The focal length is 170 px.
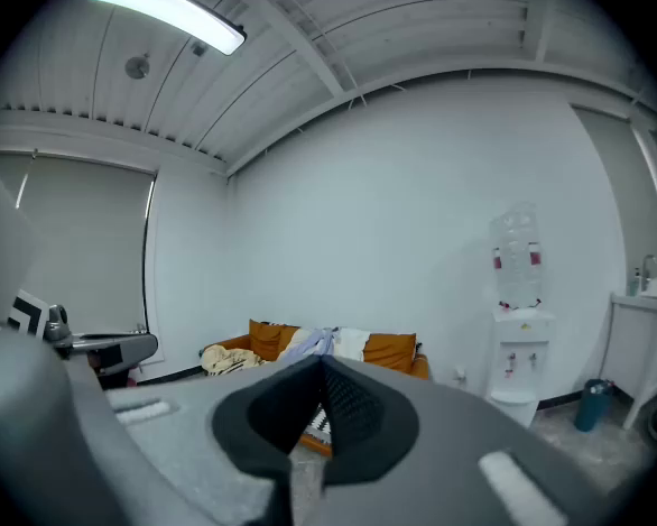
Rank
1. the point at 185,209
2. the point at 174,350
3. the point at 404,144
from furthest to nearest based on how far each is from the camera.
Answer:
the point at 185,209 → the point at 174,350 → the point at 404,144

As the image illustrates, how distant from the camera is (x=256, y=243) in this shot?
1.891 meters

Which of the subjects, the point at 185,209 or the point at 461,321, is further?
the point at 185,209

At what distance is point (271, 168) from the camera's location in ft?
6.107

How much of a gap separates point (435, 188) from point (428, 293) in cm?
70.0

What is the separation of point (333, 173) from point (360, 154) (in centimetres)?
28.2

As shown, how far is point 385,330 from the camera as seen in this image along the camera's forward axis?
112.4 cm

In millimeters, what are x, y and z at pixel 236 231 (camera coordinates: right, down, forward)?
(-1273, -445, 2148)

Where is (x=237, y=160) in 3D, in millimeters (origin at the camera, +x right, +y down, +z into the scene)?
(-1303, -1494, 2074)

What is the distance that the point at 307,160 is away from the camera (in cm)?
158.0

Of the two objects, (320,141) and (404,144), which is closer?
(404,144)

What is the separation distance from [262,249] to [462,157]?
198.7cm

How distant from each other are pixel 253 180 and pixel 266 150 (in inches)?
16.72

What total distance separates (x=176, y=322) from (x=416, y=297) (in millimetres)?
2403

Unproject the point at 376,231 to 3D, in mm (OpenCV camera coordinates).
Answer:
(346, -229, 1204)

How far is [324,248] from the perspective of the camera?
4.655 ft

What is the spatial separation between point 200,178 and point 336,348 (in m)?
2.681

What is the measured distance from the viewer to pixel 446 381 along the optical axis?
86.6 centimetres

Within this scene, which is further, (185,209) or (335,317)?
(185,209)

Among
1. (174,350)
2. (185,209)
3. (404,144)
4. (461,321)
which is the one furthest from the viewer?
(185,209)

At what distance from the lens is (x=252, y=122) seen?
156.7 centimetres

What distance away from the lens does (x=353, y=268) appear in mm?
1277

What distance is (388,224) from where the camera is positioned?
1.161m
